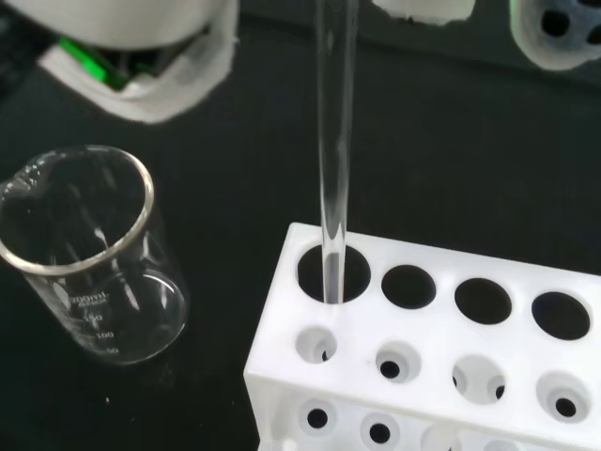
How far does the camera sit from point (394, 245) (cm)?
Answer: Point (394, 245) sits about 24.4 centimetres away.
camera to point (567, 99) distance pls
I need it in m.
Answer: About 0.417 metres.
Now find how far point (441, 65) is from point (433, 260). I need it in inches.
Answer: roughly 10.0 inches
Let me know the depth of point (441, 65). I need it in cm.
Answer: It's 44.5 centimetres away.
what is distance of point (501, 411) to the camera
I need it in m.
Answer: The depth is 0.198 metres.
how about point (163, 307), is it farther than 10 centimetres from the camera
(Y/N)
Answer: Y
